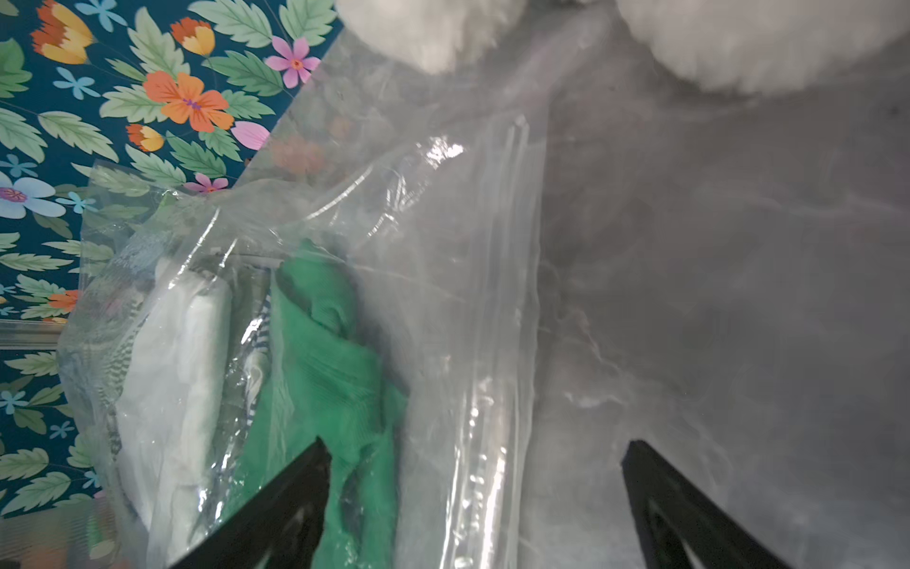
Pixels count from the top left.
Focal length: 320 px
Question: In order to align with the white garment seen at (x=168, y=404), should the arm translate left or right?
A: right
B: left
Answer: B

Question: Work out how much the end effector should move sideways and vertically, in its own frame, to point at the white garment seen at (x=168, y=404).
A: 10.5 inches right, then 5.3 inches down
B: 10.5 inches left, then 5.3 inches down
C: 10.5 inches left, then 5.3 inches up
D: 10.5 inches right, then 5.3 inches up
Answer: B

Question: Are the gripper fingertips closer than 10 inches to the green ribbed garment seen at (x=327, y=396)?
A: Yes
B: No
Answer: A

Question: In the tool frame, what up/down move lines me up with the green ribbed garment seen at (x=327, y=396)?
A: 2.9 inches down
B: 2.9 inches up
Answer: A

